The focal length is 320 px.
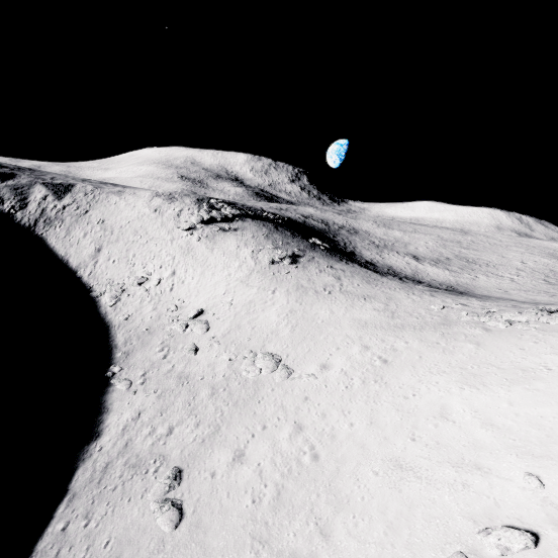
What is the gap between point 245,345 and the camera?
26.6 metres

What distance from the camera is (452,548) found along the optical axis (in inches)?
360

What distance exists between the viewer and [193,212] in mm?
46186

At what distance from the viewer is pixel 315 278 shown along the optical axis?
119 feet

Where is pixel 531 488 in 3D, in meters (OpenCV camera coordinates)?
(7.76, 6.46, 9.93)

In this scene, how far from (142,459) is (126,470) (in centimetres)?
84

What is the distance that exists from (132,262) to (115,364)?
15.8 m

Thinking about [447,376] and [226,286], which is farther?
[226,286]

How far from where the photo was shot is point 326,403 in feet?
59.4

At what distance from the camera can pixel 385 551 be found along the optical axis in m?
9.68

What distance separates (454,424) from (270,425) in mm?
9036

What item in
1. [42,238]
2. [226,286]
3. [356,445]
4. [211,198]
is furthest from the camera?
[211,198]

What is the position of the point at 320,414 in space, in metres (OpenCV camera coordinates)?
(2.25, 7.31, 17.35)

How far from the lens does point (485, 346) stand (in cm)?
1879

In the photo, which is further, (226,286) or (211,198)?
(211,198)

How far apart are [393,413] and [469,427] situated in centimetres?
332

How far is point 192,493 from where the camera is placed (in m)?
14.1

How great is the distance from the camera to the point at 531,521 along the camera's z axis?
909 centimetres

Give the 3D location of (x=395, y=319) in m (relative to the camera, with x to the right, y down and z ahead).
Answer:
(9.36, 3.29, 25.94)

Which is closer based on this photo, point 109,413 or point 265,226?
point 109,413

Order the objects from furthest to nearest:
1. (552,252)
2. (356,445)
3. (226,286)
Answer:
(552,252)
(226,286)
(356,445)

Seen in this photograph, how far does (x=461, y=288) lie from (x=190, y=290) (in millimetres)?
33094

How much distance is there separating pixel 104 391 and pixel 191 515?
517 inches
